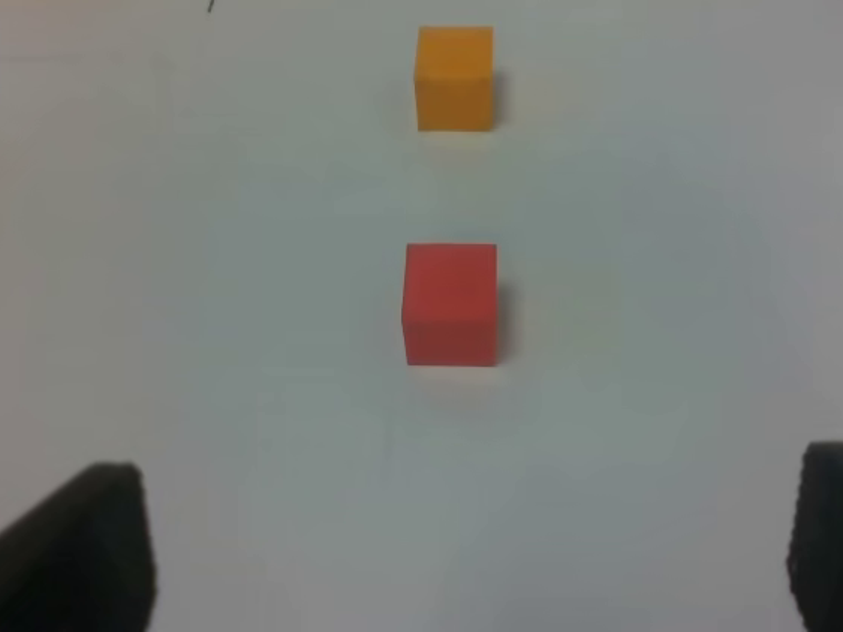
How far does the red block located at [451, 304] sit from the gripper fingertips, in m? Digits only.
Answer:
0.269
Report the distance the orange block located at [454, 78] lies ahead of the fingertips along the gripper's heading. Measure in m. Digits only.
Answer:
0.380
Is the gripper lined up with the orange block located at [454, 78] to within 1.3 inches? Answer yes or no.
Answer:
Yes.
